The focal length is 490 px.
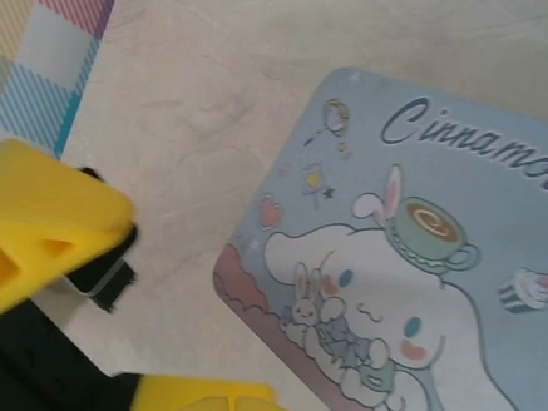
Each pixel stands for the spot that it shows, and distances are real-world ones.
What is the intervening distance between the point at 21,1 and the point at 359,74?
1.894 feet

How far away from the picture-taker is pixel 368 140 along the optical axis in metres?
0.220

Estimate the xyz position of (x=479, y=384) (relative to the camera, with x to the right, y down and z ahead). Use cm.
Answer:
(6.6, 5.8, 16.2)

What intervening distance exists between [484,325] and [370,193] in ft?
0.226

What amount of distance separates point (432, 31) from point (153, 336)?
0.965 feet

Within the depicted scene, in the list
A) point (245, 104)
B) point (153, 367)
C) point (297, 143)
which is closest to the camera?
point (297, 143)

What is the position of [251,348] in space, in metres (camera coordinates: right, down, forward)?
(-0.015, 0.095, 0.321)

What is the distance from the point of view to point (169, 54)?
1.668 ft

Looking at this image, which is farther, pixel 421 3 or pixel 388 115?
pixel 421 3

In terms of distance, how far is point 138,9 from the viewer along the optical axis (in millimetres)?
592

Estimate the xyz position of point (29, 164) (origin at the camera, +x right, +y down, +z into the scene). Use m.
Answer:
(-0.054, -0.009, 0.105)

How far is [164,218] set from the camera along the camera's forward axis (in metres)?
0.427

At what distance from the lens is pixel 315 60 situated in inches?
14.52

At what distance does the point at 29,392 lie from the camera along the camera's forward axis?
0.494 ft

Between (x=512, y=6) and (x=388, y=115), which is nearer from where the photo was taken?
(x=388, y=115)

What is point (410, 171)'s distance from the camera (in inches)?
7.98

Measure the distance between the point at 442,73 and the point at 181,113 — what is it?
245mm

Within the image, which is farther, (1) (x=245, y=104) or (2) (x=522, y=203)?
(1) (x=245, y=104)

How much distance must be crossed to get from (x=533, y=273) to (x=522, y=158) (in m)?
0.040

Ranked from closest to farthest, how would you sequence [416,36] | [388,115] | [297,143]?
[388,115] → [297,143] → [416,36]

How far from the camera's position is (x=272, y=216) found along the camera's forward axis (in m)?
0.243

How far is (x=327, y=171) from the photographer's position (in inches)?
9.02

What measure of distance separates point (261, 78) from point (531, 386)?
30.7cm
